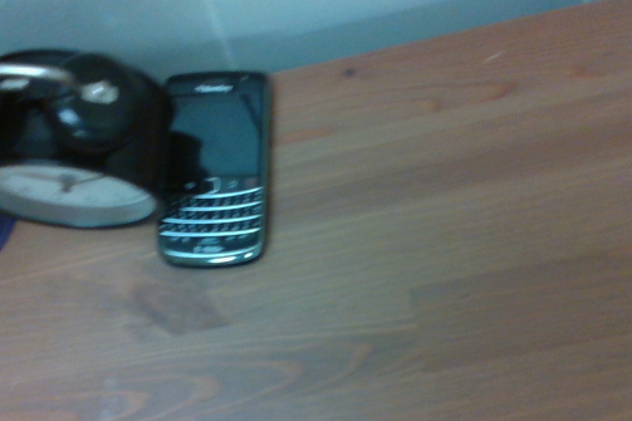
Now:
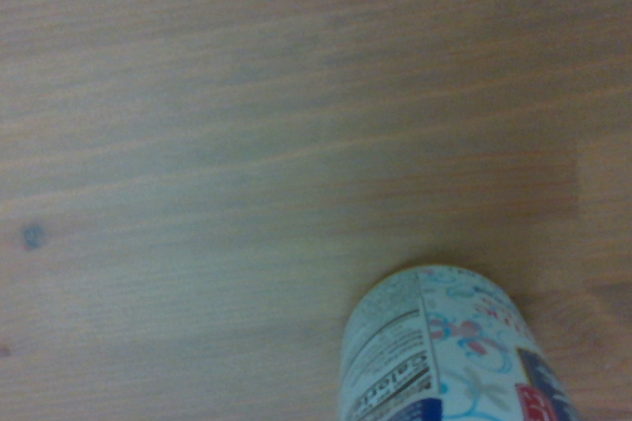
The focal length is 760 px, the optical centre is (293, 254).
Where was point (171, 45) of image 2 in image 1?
[552, 352]
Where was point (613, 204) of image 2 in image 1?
out of view
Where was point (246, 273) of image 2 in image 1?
out of view
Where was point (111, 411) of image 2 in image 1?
out of view
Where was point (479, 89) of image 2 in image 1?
out of view
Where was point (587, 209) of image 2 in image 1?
out of view
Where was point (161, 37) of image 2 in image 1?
[545, 348]
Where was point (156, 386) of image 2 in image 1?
out of view
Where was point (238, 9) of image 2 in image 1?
[591, 332]
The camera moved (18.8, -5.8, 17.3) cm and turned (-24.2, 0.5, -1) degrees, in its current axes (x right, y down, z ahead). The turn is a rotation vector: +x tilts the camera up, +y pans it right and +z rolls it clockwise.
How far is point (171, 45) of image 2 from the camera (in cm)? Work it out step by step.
In image 1: (552, 352)
Lens distortion: small
Without the rotation = (552, 352) rotated by (24.2, -0.5, 1) degrees = (555, 29)
Disparity in x = 555 - 171 = 384 px
Pixels from centre = 555 - 293 = 262 px
Depth = (focal length × move right - pixels from centre × move ahead) / disparity = (760 × 18.8 - 262 × 17.3) / 384 = (14288 - 4532.6) / 384 = 9755.4 / 384 = 25.4 cm
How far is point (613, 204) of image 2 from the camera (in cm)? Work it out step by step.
In image 1: out of view, so can't triangulate
Depth by eye ≈ 25.9 cm
